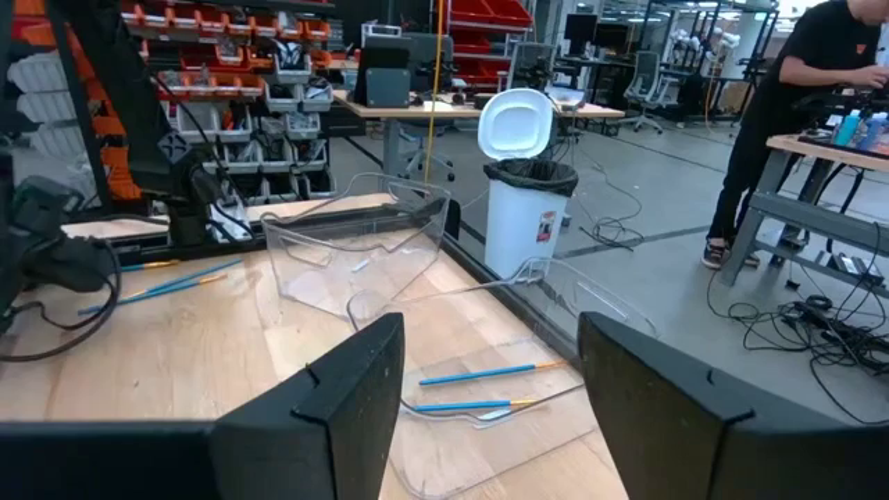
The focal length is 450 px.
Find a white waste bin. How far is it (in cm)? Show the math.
Location: (532, 182)
Opposite edges: (523, 88), (533, 256)
Apparent span = √((533 - 523)² + (256 - 88)²) = 168 px
Physical span ≈ 84.5 cm
Depth = focal length × physical span / apparent span = 450 × 84.5 / 168 = 226.3 cm
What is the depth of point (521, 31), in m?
5.052
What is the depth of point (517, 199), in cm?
213.8
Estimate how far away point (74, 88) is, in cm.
219.6
